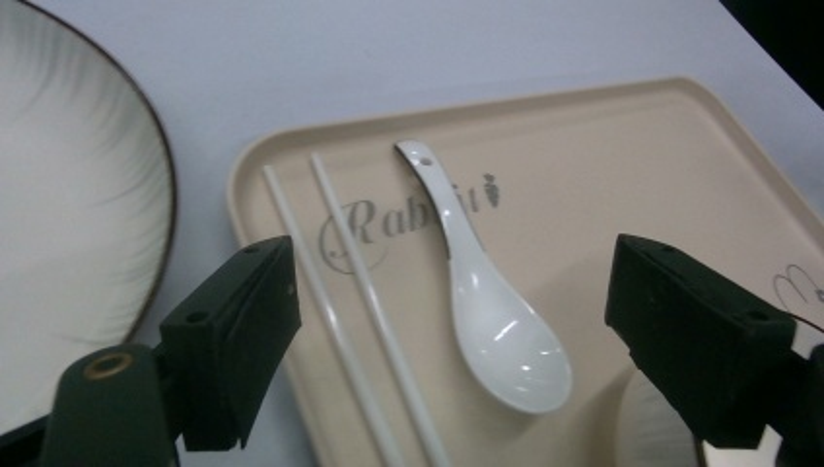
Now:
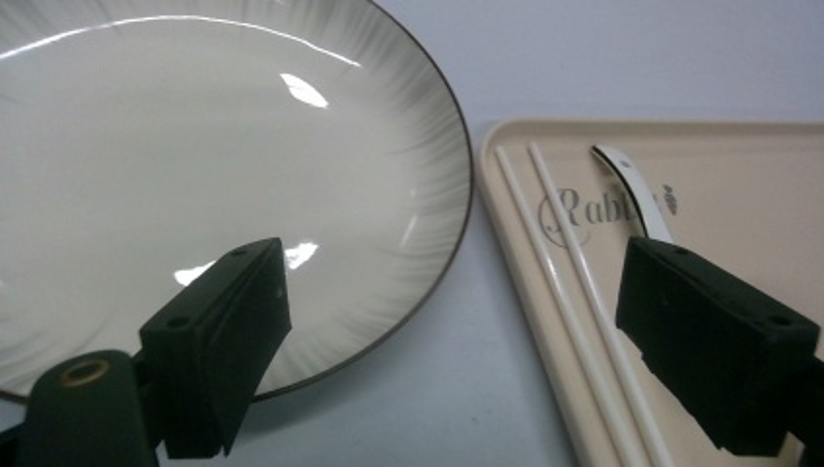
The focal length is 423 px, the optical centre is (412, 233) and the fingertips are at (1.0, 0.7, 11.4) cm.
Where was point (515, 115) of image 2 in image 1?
[288, 125]
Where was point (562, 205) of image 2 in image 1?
[349, 223]
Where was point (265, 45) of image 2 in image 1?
out of view
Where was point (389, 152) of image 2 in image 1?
[98, 201]
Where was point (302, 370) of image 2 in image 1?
out of view
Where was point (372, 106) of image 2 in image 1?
[73, 144]
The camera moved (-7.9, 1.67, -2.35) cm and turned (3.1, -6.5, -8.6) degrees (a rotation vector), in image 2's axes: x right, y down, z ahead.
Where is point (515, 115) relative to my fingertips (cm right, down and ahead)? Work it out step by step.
Same point in image 1: (288, 125)
Lens distortion: small
With the camera's turn undone = (288, 125) rotated by (-3.1, 6.5, 8.6) degrees = (355, 138)
Parallax in x = 355 − 515 = -160 px
Pixels from centre = 355 − 412 = -57 px
Depth = (focal length × move right − pixels from centre × move ahead) ÷ parallax = (423 × (-7.9) − (-57) × (-2.35)) ÷ (-160) = (-3341.7 − 133.95) ÷ (-160) = -3475.65 ÷ (-160) = 21.7 cm
Right of the camera = (x − centre x) × depth ÷ focal length = (515 − 412) × 21.7 ÷ 423 = 5.3 cm
Down from the camera = (y − centre y) × depth ÷ focal length = (115 − 233) × 21.7 ÷ 423 = -6.1 cm
Offset = (right, down, depth) − fingertips = (5.3, -6.1, 21.7) − (1.0, 0.7, 11.4) = (4.3, -6.8, 10.3) cm
Would the fingertips close on that exact spot? no
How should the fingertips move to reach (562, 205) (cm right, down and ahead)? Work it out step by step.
Same point in image 1: (349, 223)
Lens distortion: small
With the camera's turn undone = (349, 223) rotated by (-3.1, 6.5, 8.6) degrees = (398, 240)
Parallax in x = 398 − 562 = -164 px
Pixels from centre = 398 − 412 = -14 px
Depth = (focal length × move right − pixels from centre × move ahead) ÷ parallax = (423 × (-7.9) − (-14) × (-2.35)) ÷ (-164) = (-3341.7 − 32.9) ÷ (-164) = -3374.6 ÷ (-164) = 20.6 cm
Right of the camera = (x − centre x) × depth ÷ focal length = (562 − 412) × 20.6 ÷ 423 = 7.3 cm
Down from the camera = (y − centre y) × depth ÷ focal length = (205 − 233) × 20.6 ÷ 423 = -1.4 cm
Offset = (right, down, depth) − fingertips = (7.3, -1.4, 20.6) − (1.0, 0.7, 11.4) = (6.3, -2.1, 9.2) cm
Would the fingertips close on that exact spot? no
